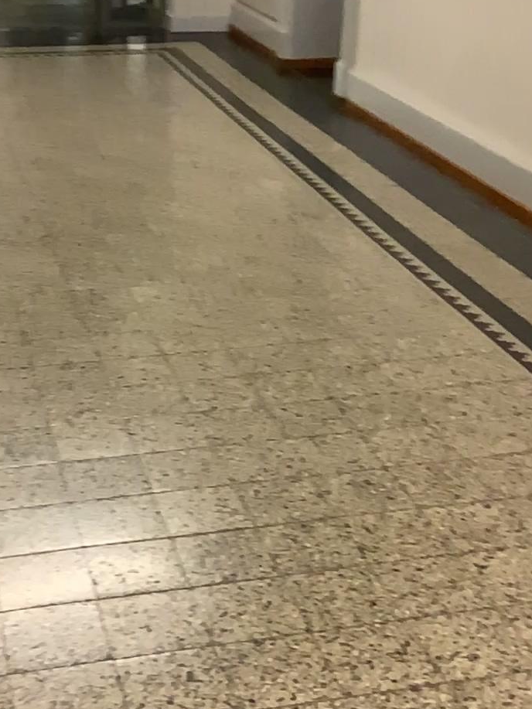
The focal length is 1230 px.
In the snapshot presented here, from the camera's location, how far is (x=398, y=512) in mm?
2896

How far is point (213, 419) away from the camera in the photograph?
3.29 meters

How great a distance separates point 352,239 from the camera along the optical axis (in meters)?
4.68

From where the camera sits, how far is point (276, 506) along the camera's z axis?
289 centimetres

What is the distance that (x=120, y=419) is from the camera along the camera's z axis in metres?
3.26

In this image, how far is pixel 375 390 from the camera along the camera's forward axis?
3497 mm

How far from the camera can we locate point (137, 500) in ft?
9.46
